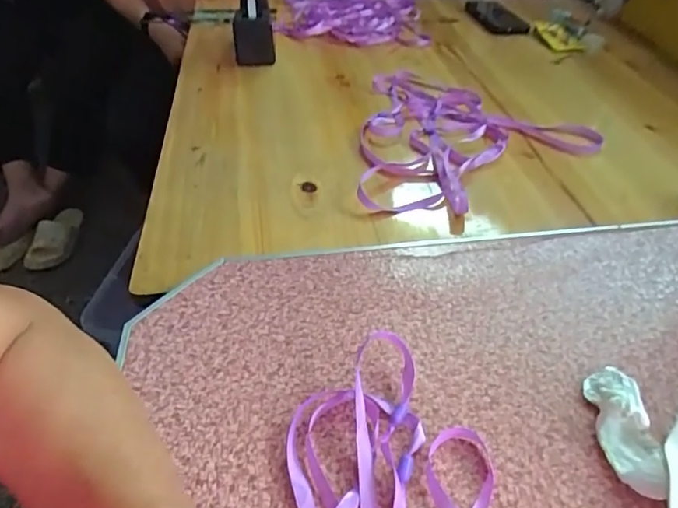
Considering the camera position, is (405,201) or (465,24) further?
(465,24)

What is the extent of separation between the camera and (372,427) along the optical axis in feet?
1.097

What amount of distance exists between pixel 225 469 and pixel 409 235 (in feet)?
0.985

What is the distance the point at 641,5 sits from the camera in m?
0.894

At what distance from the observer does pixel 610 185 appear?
22.50 inches

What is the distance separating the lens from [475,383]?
362 mm

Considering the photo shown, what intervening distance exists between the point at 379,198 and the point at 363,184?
0.024 m

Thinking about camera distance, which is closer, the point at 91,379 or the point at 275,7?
the point at 91,379

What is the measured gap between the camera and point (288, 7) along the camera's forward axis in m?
1.016

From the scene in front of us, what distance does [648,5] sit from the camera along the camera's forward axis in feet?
2.909

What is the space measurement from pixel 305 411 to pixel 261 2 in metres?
0.788

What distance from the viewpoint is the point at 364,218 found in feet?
1.811

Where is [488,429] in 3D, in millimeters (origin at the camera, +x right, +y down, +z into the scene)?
(98, 116, 336)

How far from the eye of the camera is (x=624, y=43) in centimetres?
89.0

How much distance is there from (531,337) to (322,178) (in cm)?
30.1

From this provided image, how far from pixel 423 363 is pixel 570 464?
0.115m

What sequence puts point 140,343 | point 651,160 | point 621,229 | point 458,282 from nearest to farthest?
1. point 140,343
2. point 458,282
3. point 621,229
4. point 651,160

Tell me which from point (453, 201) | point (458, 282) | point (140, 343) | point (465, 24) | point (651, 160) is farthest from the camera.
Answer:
point (465, 24)

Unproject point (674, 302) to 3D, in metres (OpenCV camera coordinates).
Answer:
(0.278, 0.040, 0.416)

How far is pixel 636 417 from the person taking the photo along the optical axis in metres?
0.315

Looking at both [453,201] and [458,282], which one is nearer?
[458,282]

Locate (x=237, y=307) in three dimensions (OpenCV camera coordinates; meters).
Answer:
(-0.080, 0.043, 0.421)

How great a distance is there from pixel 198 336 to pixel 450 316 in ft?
0.637
